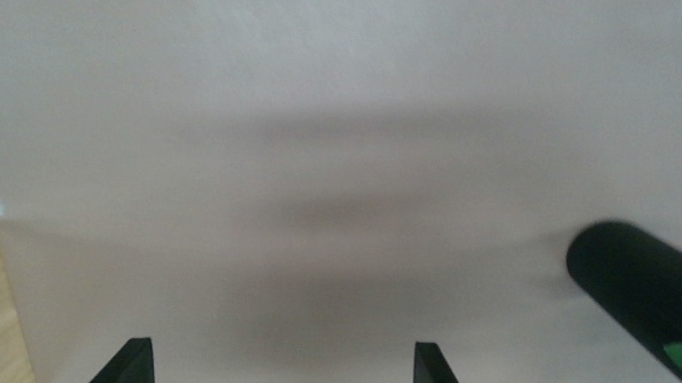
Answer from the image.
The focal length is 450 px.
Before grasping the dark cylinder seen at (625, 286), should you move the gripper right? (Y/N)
Y
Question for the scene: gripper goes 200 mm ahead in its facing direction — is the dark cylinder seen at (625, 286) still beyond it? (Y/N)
Y
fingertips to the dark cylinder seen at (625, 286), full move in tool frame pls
317 mm to the right, 68 mm down, 261 mm forward
